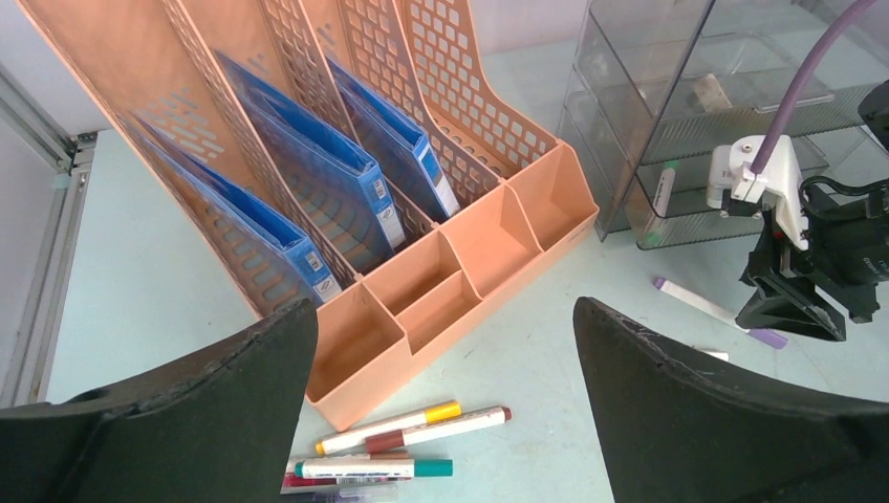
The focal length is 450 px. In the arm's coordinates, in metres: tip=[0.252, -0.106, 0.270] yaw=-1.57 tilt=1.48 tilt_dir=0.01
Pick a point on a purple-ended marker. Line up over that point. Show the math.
Purple-ended marker: at (690, 298)
Going straight down, the gripper lands at: (452, 457)
Gap right in the picture ~ 0.236 m
Gap up in the picture ~ 0.145 m
Picture right, in the arm's axes = (cos(yaw), sin(yaw)) = (cos(-1.57), sin(-1.57)) = (0.001, -1.000)
Picture up, in the arm's axes = (-sin(yaw), cos(yaw)) = (1.000, 0.001)
Move = gap right * picture right + gap up * picture up = 0.236 * (0.001, -1.000) + 0.145 * (1.000, 0.001) = (0.145, -0.236) m
Target = tip + move = (0.252, -0.106) + (0.145, -0.236) = (0.397, -0.342) m
Distance to move = sqrt(0.145**2 + (-0.236)**2) = 0.277 m
Lined up already (within 0.02 m)? 0.277 >= 0.02, so no
